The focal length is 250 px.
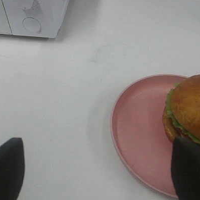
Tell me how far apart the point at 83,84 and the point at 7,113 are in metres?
0.138

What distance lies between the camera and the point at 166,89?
0.436 meters

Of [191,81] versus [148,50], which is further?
[148,50]

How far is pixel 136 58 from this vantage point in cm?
50.4

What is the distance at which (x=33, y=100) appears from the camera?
43.4 cm

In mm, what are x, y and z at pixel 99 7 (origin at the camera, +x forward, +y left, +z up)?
(612, 1, 227)

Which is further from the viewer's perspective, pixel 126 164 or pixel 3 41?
pixel 3 41

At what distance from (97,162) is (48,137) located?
0.085 m

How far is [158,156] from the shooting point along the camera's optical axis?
36.8 cm

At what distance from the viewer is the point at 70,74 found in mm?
474

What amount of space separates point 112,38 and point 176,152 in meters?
0.453

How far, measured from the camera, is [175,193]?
1.104ft

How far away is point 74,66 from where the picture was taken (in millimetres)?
488

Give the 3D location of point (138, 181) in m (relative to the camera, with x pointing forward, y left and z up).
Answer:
(0.352, -0.053, -0.112)

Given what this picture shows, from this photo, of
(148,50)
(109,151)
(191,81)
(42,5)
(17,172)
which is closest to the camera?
(17,172)

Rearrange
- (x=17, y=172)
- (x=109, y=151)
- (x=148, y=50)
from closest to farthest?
1. (x=17, y=172)
2. (x=109, y=151)
3. (x=148, y=50)

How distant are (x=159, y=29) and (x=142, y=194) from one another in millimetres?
371

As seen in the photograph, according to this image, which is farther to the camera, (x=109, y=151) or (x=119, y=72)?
(x=119, y=72)

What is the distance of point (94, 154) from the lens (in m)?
0.376

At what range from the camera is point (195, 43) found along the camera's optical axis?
53.7 centimetres

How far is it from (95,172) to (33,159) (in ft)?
0.302

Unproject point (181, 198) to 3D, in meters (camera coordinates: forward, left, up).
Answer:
(0.113, -0.035, -0.043)

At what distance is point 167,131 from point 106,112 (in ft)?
0.346
